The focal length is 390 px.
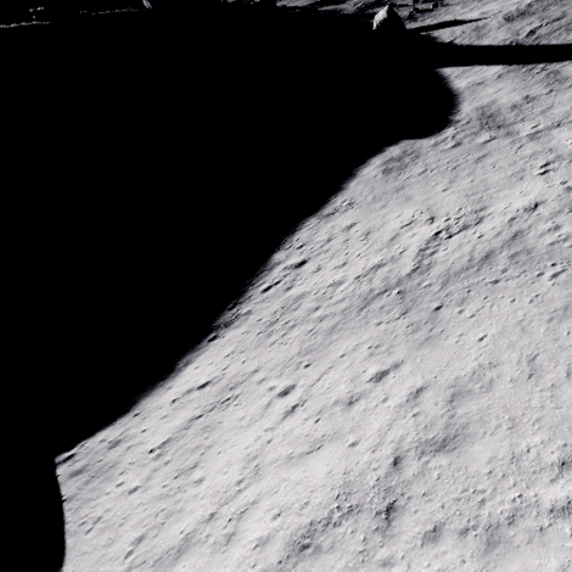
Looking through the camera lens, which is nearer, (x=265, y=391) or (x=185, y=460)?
(x=185, y=460)

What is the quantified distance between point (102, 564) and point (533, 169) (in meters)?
24.7

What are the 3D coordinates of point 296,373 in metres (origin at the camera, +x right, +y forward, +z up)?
(0.41, 14.37, -3.33)

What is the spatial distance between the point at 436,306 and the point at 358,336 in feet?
10.1

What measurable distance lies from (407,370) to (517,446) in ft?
13.2

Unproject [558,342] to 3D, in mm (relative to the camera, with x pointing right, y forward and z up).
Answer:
(7816, 10757, -1658)

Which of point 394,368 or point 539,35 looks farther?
point 539,35

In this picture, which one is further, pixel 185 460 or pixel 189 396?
pixel 189 396

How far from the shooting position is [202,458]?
12.6m

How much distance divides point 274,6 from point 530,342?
91930 millimetres

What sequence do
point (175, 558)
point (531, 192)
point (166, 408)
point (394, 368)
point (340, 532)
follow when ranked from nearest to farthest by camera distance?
point (340, 532) < point (175, 558) < point (394, 368) < point (166, 408) < point (531, 192)

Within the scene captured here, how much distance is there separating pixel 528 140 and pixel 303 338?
62.8 ft

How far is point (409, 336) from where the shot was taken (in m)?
13.5

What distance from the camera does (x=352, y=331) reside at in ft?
49.3

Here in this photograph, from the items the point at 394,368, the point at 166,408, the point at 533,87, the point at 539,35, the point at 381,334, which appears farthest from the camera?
the point at 539,35

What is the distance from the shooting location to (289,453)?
1138 cm

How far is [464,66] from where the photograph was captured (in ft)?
136

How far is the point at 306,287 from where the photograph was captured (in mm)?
19034

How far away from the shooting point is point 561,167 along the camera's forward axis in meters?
19.5

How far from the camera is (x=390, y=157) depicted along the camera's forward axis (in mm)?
28773

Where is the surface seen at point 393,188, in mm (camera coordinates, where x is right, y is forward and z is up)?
(6619, 24263, 5821)

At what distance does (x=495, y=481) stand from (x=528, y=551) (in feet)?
5.05

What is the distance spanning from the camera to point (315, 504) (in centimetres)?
962
